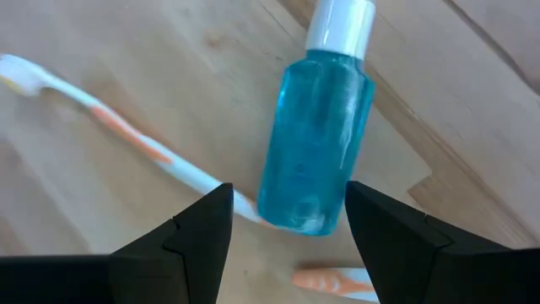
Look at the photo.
Scanning the photo from right to left, which object comes up first: the small blue toothpaste tube at column 314, row 134 or the white-orange toothbrush at column 135, row 139?
=> The small blue toothpaste tube.
If the white-orange toothbrush at column 135, row 139 were shoved straight away from the small blue toothpaste tube at column 314, row 134, which way would it slide in the camera's view, right or left?
=> Left.
